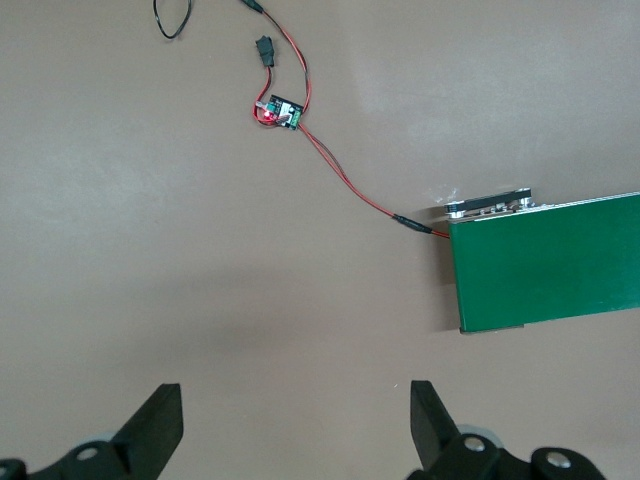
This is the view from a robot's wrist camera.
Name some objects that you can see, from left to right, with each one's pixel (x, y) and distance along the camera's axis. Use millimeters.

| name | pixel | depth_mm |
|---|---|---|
| black wire connector | [264, 45] | 531 |
| small green circuit board | [288, 114] | 544 |
| black wire connector | [414, 225] | 567 |
| green circuit board panel | [534, 264] | 499 |

